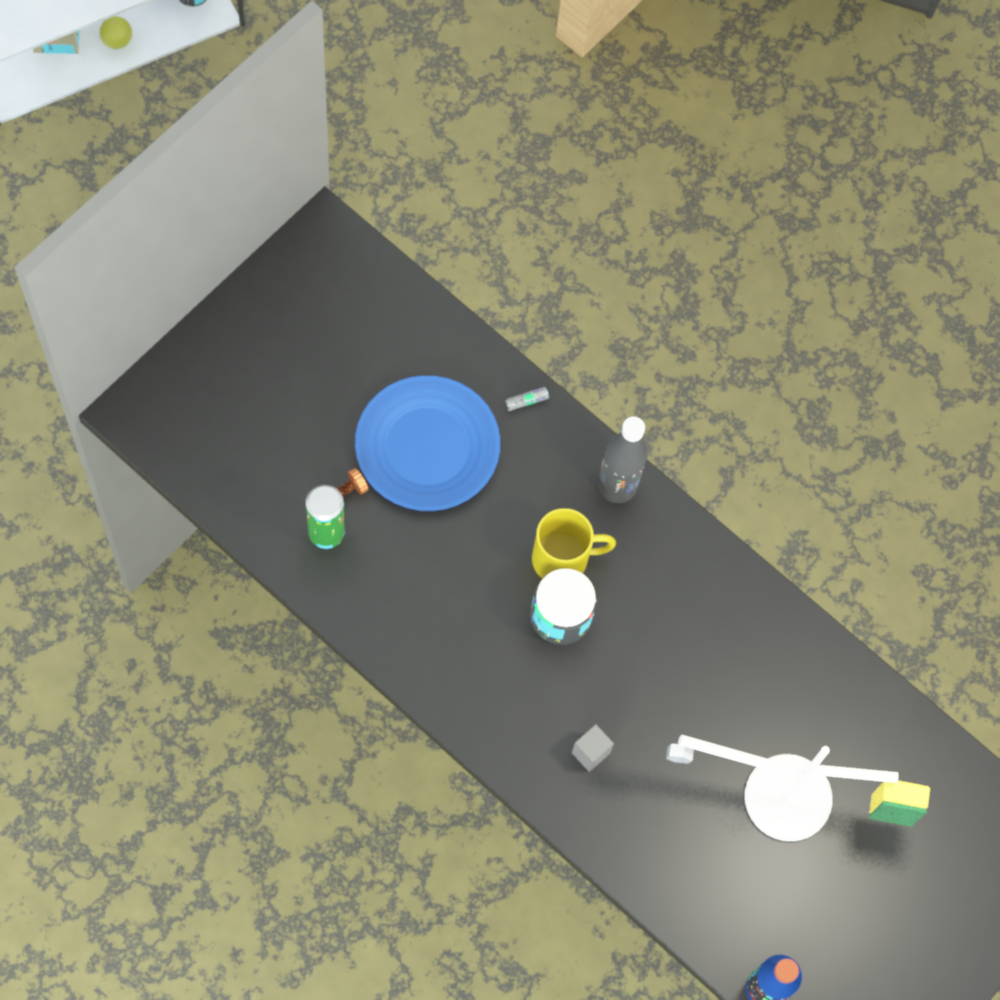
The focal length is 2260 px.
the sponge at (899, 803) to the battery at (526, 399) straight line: 0.8 metres
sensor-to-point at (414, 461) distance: 3.4 metres
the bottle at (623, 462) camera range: 3.2 metres
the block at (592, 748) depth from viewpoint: 3.2 metres
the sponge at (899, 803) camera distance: 3.0 metres
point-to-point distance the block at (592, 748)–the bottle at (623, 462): 0.4 metres
